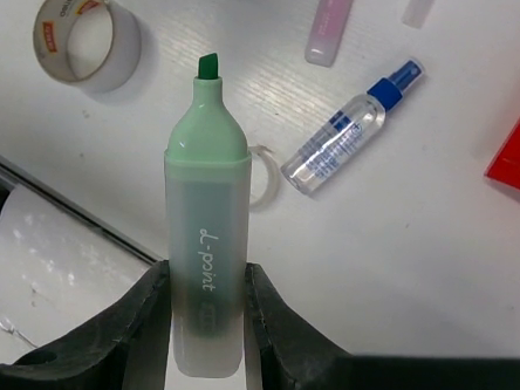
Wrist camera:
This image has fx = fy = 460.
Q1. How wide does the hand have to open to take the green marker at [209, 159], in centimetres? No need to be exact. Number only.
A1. 2

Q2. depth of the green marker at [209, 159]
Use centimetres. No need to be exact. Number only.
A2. 12

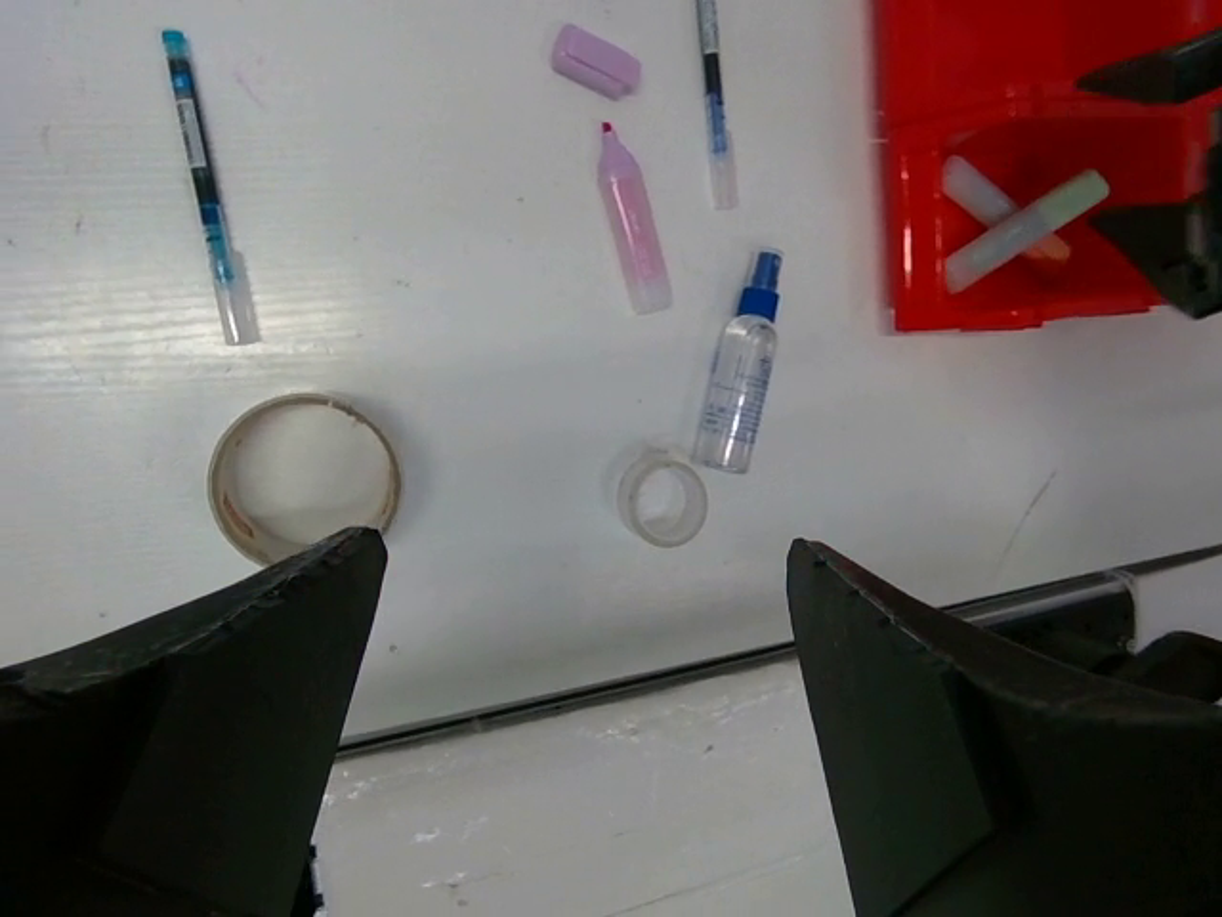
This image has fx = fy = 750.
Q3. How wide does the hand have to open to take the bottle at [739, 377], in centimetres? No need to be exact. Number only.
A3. 3

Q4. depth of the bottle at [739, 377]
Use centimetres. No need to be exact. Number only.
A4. 43

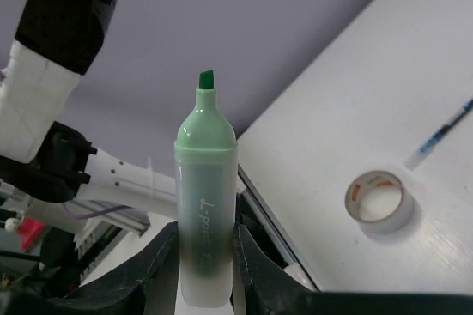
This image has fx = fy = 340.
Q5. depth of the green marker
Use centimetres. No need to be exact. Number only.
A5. 12

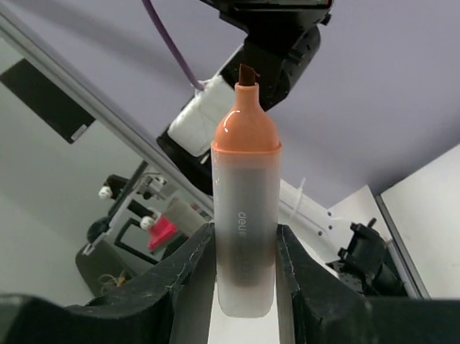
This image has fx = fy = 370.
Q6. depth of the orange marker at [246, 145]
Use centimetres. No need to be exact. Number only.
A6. 12

